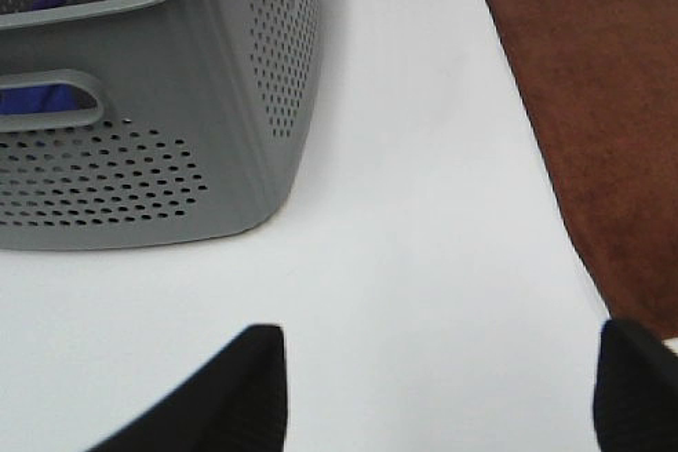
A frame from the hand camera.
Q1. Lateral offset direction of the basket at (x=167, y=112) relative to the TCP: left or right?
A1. left

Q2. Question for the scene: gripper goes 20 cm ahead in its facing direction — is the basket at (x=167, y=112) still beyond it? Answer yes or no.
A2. yes

